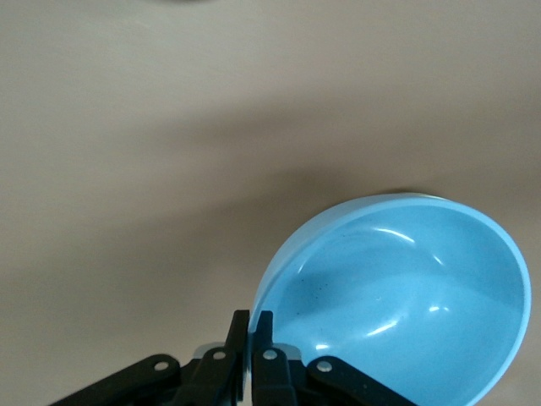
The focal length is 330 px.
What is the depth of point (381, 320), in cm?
19.0
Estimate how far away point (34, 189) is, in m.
0.296
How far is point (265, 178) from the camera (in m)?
0.330
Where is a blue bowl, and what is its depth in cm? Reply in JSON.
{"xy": [402, 285], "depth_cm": 18.7}
